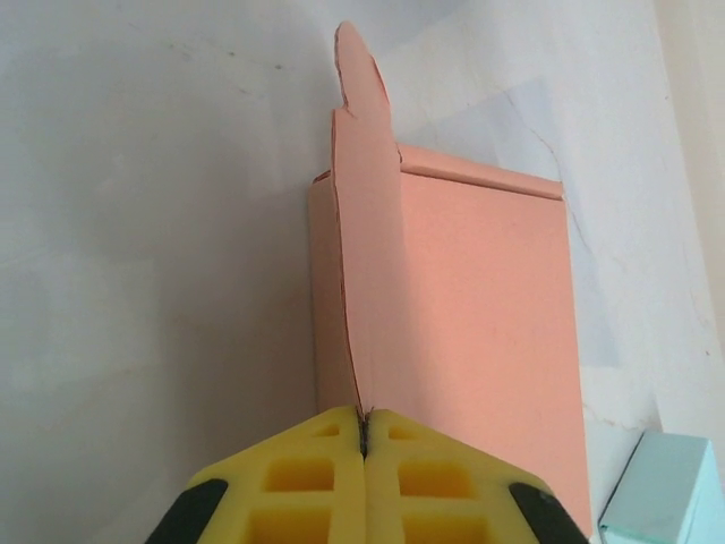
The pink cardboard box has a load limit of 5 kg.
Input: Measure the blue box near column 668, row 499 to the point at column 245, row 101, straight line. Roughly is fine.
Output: Somewhere around 33cm.
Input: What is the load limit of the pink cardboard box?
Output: The load limit of the pink cardboard box is 5 kg.
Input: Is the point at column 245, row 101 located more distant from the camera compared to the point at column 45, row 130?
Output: Yes
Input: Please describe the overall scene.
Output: A pink cardboard box with a raised flap lies on a pale, whitish surface, and a yellow gripper is in front of it at the bottom of the view. Part of a pale teal box is visible in the lower right corner.
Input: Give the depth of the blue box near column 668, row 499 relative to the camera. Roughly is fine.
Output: About 27cm from the camera.
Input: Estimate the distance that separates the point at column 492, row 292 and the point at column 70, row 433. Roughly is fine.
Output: Estimated: 12cm.
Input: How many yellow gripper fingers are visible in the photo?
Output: Two yellow gripper fingers are visible.
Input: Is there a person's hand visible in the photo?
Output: No, there is no hand visible in the photo.
